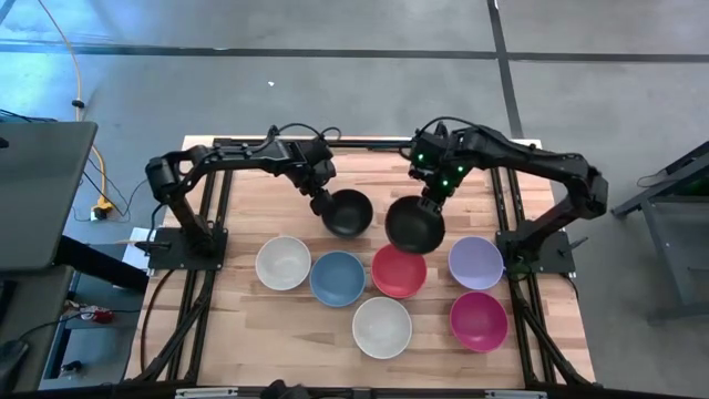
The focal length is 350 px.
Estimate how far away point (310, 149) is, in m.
0.87
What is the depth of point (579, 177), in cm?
62.6
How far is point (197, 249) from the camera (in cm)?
93.2
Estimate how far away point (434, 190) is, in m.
0.80
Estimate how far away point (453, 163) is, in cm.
67.9
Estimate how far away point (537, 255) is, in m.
0.94
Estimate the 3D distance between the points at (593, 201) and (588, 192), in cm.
2.2
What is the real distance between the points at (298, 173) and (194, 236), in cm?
30.9
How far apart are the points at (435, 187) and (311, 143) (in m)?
0.32
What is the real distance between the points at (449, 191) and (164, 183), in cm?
59.0
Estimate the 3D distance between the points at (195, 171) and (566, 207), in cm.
75.9
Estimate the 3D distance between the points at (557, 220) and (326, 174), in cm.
56.4
